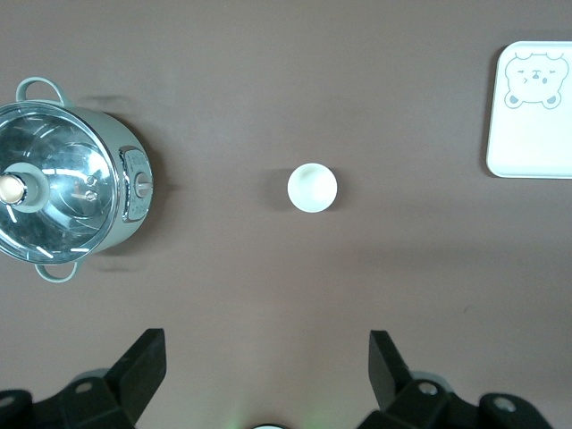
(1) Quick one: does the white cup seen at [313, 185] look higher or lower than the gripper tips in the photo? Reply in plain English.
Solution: The white cup seen at [313, 185] is higher in the photo.
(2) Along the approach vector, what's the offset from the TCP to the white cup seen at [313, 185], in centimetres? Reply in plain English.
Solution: The gripper's remaining advance to be level with the white cup seen at [313, 185] is 42 centimetres.
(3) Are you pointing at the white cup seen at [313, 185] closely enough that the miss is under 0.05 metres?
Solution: No.
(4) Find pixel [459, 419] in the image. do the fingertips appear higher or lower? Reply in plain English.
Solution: In the image, the fingertips appear higher than pixel [459, 419].
